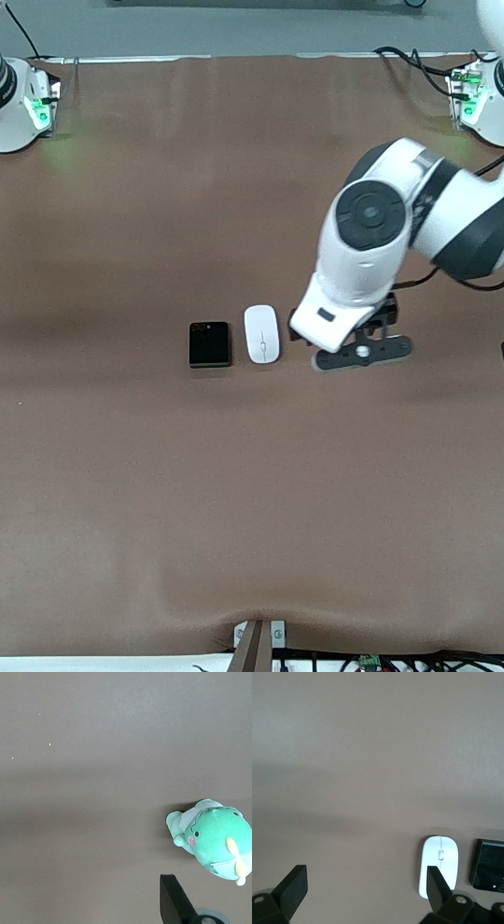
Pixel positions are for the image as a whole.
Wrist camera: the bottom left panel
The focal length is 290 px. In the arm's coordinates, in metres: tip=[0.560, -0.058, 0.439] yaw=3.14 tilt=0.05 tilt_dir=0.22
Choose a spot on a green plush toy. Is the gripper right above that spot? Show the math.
Green plush toy: at (216, 840)
Where the gripper would land: (95, 775)
Offset right in the picture ≈ 0.181 m
Offset up in the picture ≈ -0.074 m
Picture right, in the arm's axes = (cos(yaw), sin(yaw)) = (cos(3.14), sin(3.14)) = (-1.000, 0.002)
Picture up, in the arm's axes = (-sin(yaw), cos(yaw)) = (-0.002, -1.000)
Move = offset right · picture right + offset up · picture up = 0.181 · (-1.000, 0.002) + (-0.074) · (-0.002, -1.000) = (-0.181, 0.074) m
Goal = tip + move = (0.560, -0.058) + (-0.181, 0.074) = (0.379, 0.016) m
Distance to move = √((-0.181)² + 0.074²) = 0.196 m
Lined up (within 0.02 m)? 0.196 ≥ 0.02, so no
